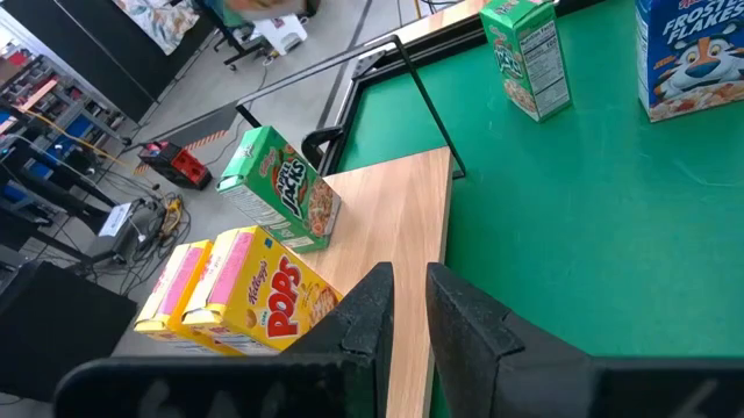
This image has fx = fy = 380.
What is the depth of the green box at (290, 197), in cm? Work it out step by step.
True size ≈ 12.7 cm
Endpoints: (235, 152), (331, 231)
Size in the image = √((331 − 235)² + (231 − 152)²) = 124 px
Distance = focal length × true size / size in the image = 380 × 12.7 / 124 = 38.9 cm
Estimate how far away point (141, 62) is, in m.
4.915
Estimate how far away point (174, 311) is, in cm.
25.9
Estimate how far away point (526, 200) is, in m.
0.369
